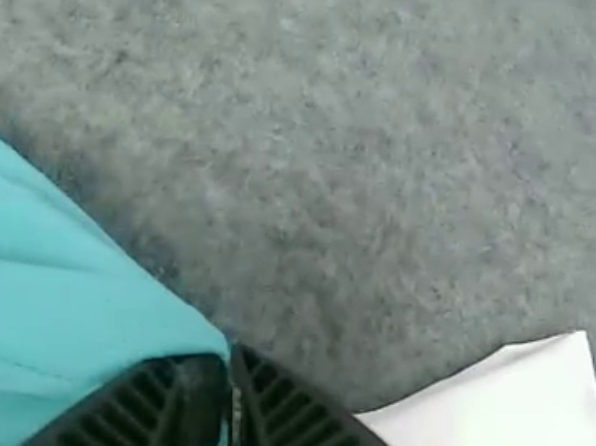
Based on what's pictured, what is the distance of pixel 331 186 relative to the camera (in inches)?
12.10

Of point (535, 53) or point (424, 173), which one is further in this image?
point (535, 53)

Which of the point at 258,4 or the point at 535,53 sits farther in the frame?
the point at 535,53

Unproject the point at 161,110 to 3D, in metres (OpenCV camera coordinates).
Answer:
(-0.051, -0.042, 0.277)

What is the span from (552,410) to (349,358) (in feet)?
0.281

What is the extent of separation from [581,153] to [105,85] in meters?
0.244

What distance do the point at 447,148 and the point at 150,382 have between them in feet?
0.819

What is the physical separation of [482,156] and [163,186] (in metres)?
0.158

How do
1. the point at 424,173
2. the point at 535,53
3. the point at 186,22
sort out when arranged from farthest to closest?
the point at 535,53
the point at 424,173
the point at 186,22

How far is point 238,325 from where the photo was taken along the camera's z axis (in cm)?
27.7

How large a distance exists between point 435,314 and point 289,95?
112 mm

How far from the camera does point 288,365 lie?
28.4cm

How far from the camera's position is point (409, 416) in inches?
10.81

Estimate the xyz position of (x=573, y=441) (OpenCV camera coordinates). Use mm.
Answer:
(112, 89, 310)

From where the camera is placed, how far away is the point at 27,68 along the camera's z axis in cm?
25.6

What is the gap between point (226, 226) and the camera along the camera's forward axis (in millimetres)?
282

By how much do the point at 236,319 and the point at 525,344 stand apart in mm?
129

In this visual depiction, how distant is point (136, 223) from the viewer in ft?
0.870

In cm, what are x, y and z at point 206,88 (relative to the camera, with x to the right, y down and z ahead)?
(-3.5, -5.2, 28.8)

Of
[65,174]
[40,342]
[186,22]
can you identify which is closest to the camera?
[40,342]

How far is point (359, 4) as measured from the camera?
33.3 centimetres

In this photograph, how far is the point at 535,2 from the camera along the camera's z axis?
0.390m

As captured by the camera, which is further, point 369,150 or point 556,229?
point 556,229
